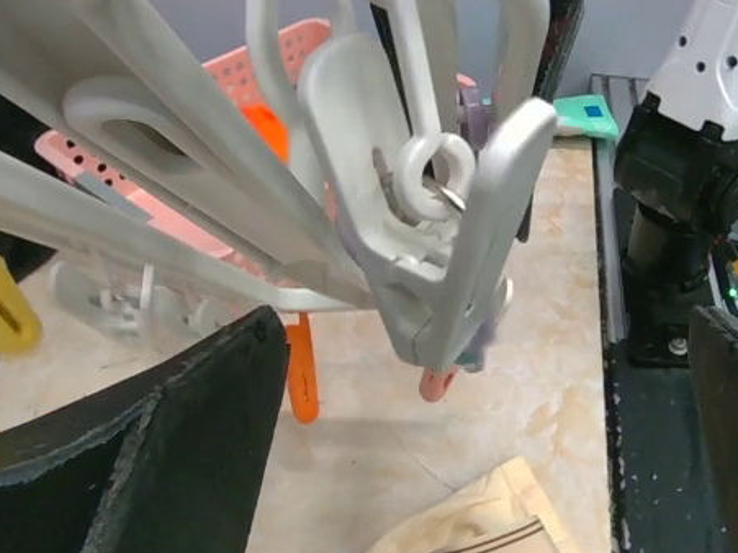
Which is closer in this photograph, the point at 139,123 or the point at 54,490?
the point at 54,490

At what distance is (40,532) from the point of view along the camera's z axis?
7.5 centimetres

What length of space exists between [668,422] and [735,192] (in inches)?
6.17

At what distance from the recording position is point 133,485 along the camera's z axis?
0.092 meters

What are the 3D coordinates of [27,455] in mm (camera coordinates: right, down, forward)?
(-35, 19, 81)

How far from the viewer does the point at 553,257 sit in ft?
1.857

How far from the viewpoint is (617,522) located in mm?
408

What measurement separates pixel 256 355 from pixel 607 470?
35.5 centimetres

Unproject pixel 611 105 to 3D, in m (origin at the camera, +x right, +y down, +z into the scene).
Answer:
(0.262, -0.185, 0.725)

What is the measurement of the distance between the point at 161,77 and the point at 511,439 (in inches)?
15.34

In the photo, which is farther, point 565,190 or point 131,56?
point 565,190

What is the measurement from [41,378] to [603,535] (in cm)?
37.6

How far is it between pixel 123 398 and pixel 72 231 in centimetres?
10.8

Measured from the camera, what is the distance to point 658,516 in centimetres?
40.2

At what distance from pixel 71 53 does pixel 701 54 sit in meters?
0.396

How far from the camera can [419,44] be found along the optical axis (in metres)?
0.082

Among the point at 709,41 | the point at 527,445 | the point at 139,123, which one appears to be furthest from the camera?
the point at 527,445

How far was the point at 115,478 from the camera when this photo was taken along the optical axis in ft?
0.287

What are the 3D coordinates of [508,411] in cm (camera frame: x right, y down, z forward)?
(9.3, 8.9, 46.6)

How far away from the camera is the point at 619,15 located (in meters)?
0.714

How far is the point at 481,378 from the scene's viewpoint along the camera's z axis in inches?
19.16

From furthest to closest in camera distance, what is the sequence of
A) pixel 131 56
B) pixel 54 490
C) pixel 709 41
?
pixel 709 41 → pixel 131 56 → pixel 54 490

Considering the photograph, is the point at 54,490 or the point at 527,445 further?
the point at 527,445
